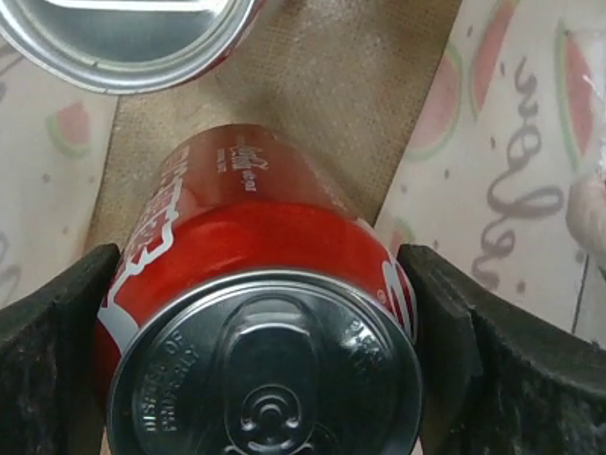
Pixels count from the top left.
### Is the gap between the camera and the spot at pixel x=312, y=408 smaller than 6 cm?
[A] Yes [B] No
B

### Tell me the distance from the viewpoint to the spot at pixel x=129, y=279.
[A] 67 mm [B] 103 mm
B

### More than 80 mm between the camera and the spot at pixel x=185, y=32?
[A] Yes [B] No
A

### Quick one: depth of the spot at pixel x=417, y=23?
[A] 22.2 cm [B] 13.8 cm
A

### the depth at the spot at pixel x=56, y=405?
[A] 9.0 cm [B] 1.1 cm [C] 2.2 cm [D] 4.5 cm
A

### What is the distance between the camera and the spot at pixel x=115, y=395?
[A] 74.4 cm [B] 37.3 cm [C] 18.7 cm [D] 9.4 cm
D

